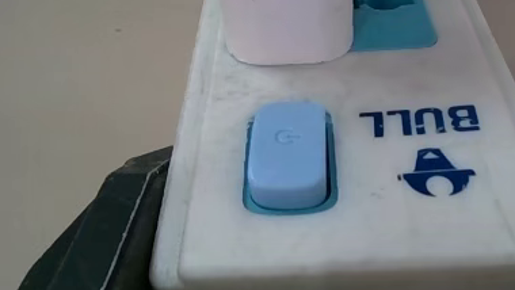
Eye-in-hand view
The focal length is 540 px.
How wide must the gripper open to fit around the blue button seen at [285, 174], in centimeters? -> roughly 1.1cm
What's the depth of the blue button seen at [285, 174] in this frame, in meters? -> Roughly 0.070m.
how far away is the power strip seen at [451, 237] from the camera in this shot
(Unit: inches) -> That's 2.6in.
